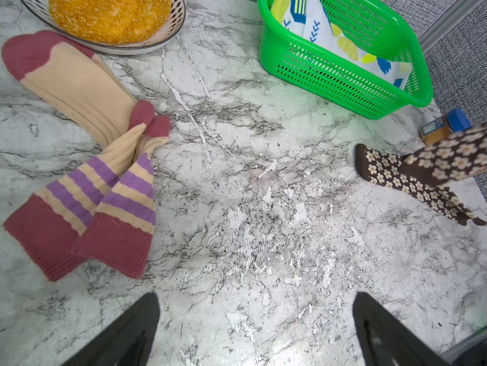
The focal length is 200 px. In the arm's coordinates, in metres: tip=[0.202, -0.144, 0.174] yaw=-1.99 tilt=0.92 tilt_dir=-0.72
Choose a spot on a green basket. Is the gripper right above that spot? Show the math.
Green basket: at (293, 59)
Where the gripper would land: (202, 287)
Error right in the picture: about 0.116 m
Error up in the picture: about 0.331 m
Picture right, in the arm's axes = (cos(yaw), sin(yaw)) = (cos(-1.99), sin(-1.99)) = (-0.407, -0.913)
Picture up, in the arm's axes = (-sin(yaw), cos(yaw)) = (0.913, -0.407)
Move = error right * picture right + error up * picture up = 0.116 * (-0.407, -0.913) + 0.331 * (0.913, -0.407) = (0.255, -0.241) m
New position = tip + move = (0.202, -0.144) + (0.255, -0.241) = (0.457, -0.385) m
Length of the move = sqrt(0.255^2 + (-0.241)^2) = 0.351 m
Lined up (within 0.02 m)? 0.351 >= 0.02, so no
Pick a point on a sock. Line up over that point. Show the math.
Sock: at (376, 165)
Where the gripper would land: (202, 287)
Error right in the picture: about 0.320 m
Error up in the picture: about 0.198 m
Picture right, in the arm's axes = (cos(yaw), sin(yaw)) = (cos(-1.99), sin(-1.99)) = (-0.407, -0.913)
Picture up, in the arm's axes = (-sin(yaw), cos(yaw)) = (0.913, -0.407)
Move = error right * picture right + error up * picture up = 0.320 * (-0.407, -0.913) + 0.198 * (0.913, -0.407) = (0.051, -0.373) m
New position = tip + move = (0.202, -0.144) + (0.051, -0.373) = (0.253, -0.517) m
Length of the move = sqrt(0.051^2 + (-0.373)^2) = 0.376 m
Lined up to begin with (within 0.02 m)? 0.376 >= 0.02, so no
